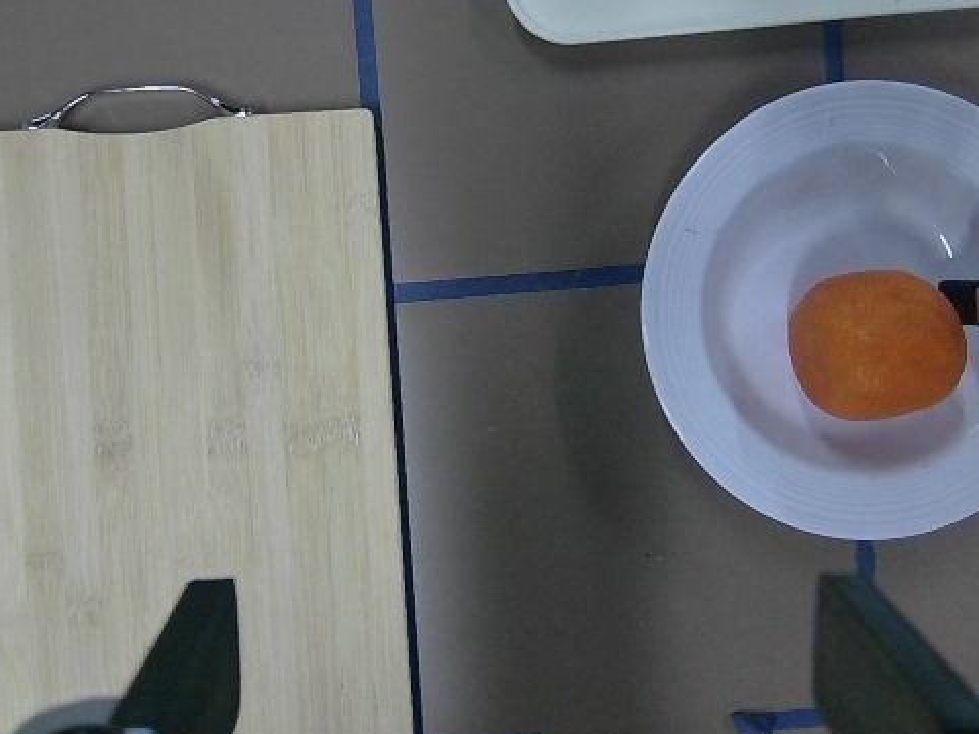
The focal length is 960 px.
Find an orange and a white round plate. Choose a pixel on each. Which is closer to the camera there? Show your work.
Orange: at (877, 340), depth ~ 42.9 cm
White round plate: at (855, 174), depth ~ 47.9 cm
Comparison: 42.9 < 47.9
Answer: orange
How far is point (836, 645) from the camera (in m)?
0.14
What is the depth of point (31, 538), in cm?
48.8
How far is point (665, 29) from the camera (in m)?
0.49
